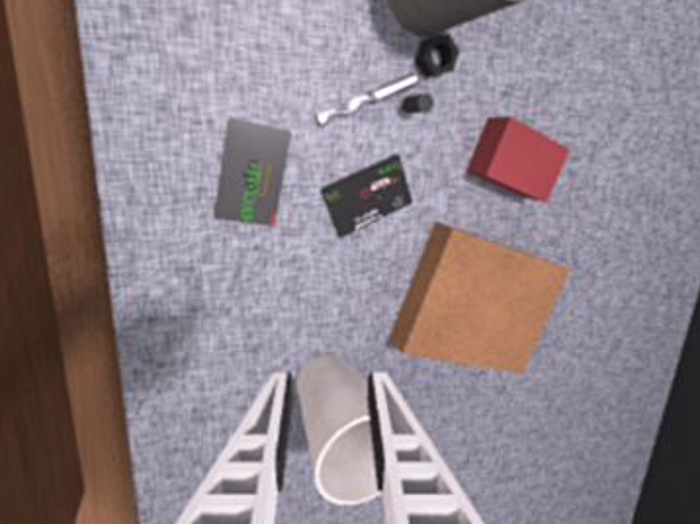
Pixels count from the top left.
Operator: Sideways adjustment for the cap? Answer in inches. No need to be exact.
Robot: 3 in to the right
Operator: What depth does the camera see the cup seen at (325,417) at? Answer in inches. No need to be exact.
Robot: 12 in
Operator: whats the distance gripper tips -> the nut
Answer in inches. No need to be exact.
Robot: 13 in
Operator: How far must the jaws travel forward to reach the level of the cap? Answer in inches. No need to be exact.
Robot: 10 in
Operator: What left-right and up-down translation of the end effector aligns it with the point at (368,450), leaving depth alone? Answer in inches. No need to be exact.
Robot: 1 in to the right, 9 in down
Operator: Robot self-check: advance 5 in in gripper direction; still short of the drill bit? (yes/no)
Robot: yes
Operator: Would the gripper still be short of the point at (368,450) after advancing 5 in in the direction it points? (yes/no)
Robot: yes
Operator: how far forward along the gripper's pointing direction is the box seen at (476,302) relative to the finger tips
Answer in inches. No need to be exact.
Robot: 10 in
